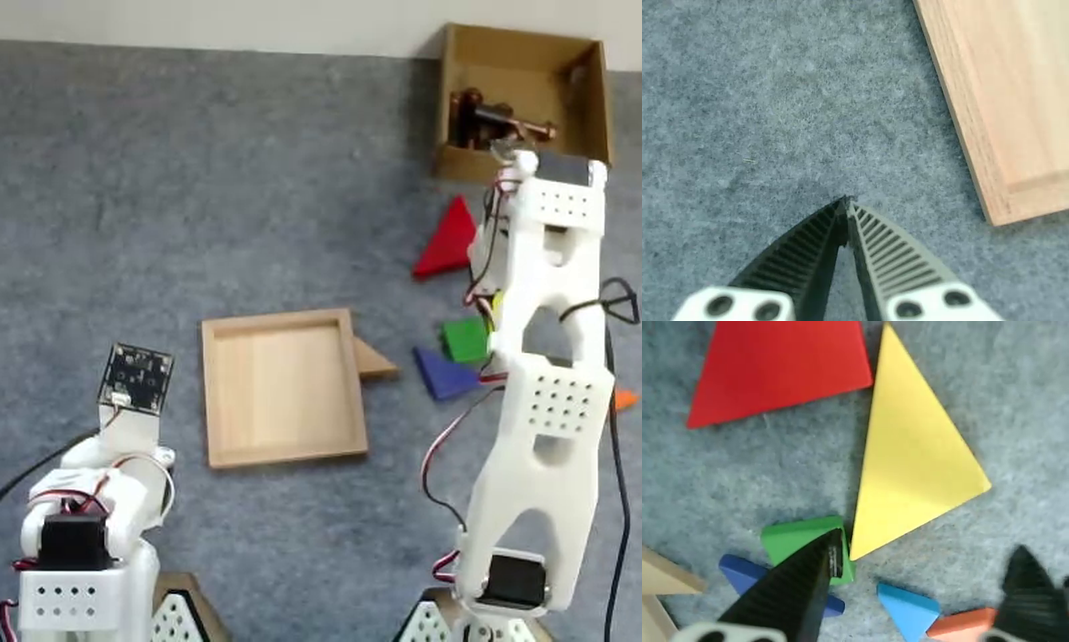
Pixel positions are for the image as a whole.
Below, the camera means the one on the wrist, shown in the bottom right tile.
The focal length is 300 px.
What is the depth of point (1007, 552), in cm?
14.3
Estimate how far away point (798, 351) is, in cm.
9.4
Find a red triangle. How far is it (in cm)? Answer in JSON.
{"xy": [782, 368], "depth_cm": 9.7}
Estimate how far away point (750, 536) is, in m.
0.145
